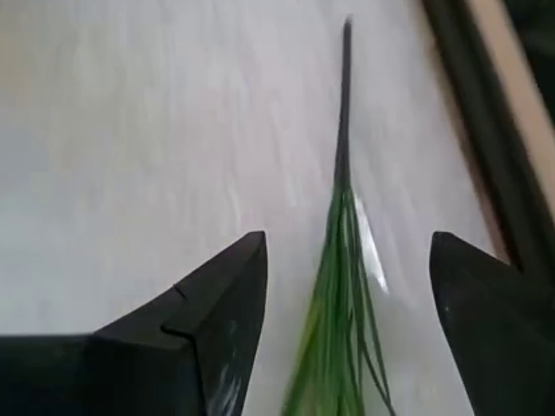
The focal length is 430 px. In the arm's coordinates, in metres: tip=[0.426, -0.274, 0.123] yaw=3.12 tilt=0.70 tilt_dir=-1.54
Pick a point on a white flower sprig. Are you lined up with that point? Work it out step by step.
White flower sprig: pixel (337, 290)
Spot straight below the gripper: (339, 288)
Offset right in the picture ≈ -0.002 m
Offset up in the picture ≈ -0.001 m
Picture right, in the arm's axes = (cos(yaw), sin(yaw)) = (cos(3.12), sin(3.12)) = (-1.000, 0.022)
Picture up, in the arm's axes = (-sin(yaw), cos(yaw)) = (-0.022, -1.000)
Move = offset right · picture right + offset up · picture up = -0.002 · (-1.000, 0.022) + (-0.001) · (-0.022, -1.000) = (0.002, 0.001) m
Goal = tip + move = (0.426, -0.274) + (0.002, 0.001) = (0.428, -0.273) m
Length of the move = √(0.002² + 0.001²) = 0.002 m
Lined up (within 0.02 m)? 0.002 < 0.02, so yes
